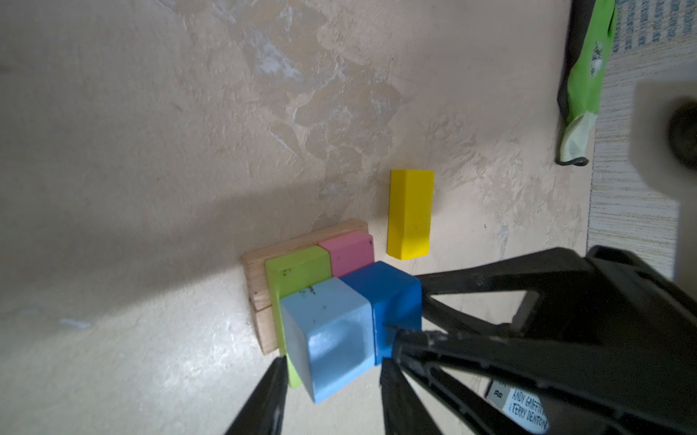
[request] With two side-by-side cameras at this spot, which would have the smaller pixel offset between views: the light-blue cube located at (327,314) or the yellow block located at (410,183)?
[reply] the yellow block
[request] Should the photographer's focus distance for the yellow block located at (410,183) be set nearer or farther compared with that for the dark-blue cube located at (386,286)?
[reply] farther
